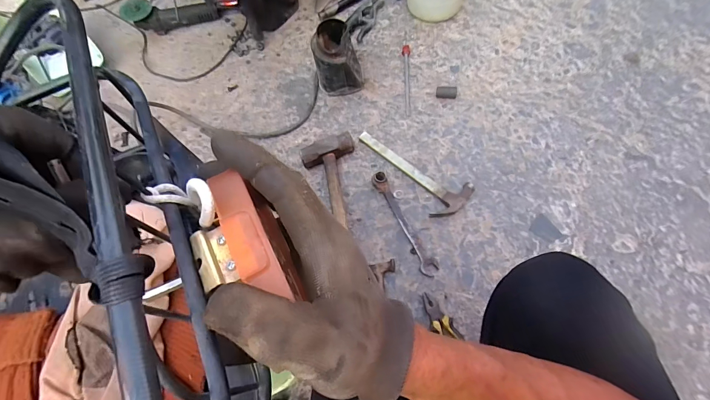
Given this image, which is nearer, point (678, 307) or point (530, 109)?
point (678, 307)

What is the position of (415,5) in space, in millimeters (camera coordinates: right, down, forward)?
(194, -621, 1084)

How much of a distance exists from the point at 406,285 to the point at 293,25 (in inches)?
36.73

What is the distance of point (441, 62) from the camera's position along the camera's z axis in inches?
40.49

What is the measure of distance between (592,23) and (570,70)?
0.211m

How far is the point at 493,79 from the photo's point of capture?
992mm

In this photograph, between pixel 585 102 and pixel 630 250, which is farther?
pixel 585 102

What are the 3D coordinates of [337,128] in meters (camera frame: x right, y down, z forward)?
(-0.050, -0.200, 0.956)

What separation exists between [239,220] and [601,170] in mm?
955

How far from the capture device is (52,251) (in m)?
0.129

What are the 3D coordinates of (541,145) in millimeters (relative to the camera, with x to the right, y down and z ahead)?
(484, -140, 880)

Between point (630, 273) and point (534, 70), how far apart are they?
1.972 feet

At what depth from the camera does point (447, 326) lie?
703mm

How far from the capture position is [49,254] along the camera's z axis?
0.128m

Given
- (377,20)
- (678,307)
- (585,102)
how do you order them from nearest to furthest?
(678,307) → (585,102) → (377,20)

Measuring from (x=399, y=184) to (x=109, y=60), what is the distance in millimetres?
1059

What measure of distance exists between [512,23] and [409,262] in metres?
0.842

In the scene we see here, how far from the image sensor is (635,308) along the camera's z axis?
0.725 metres

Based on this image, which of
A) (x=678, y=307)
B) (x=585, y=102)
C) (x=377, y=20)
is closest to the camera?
(x=678, y=307)

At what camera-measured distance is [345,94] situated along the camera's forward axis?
3.286ft

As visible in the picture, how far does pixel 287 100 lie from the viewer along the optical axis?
101.6 cm

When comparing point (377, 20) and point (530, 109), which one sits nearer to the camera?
point (530, 109)

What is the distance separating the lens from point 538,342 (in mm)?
363
